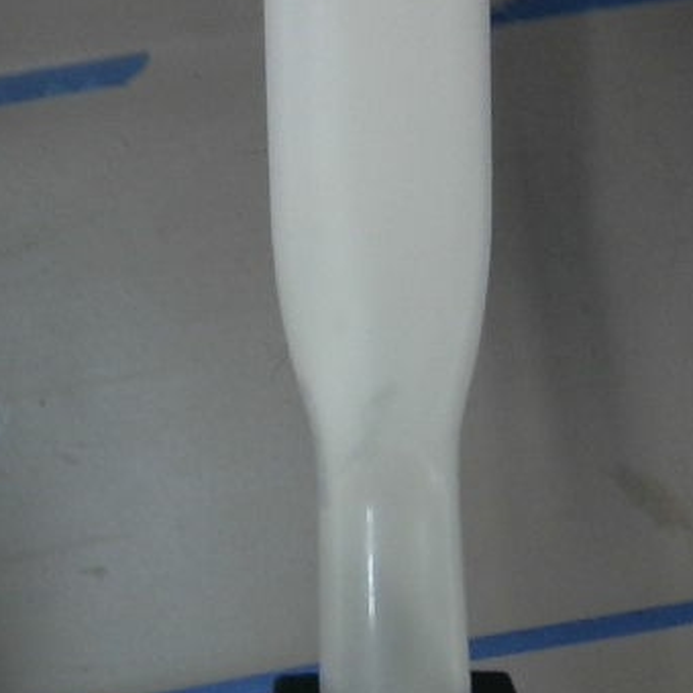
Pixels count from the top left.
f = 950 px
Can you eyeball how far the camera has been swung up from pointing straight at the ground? about 7°
